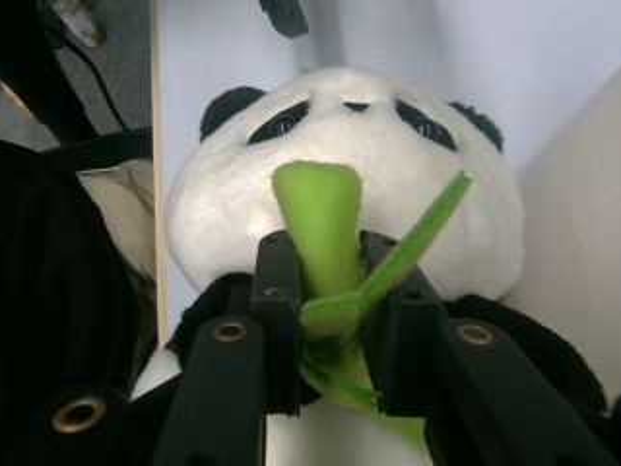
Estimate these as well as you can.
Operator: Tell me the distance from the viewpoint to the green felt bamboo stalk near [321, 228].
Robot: Maybe 99 mm.
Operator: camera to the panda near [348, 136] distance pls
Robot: It's roughly 148 mm from the lens.
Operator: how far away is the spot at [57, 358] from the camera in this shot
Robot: Roughly 341 mm from the viewpoint.
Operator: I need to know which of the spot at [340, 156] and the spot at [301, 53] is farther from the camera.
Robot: Probably the spot at [301, 53].
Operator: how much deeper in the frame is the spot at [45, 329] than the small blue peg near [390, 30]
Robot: I can't find the small blue peg in this picture.
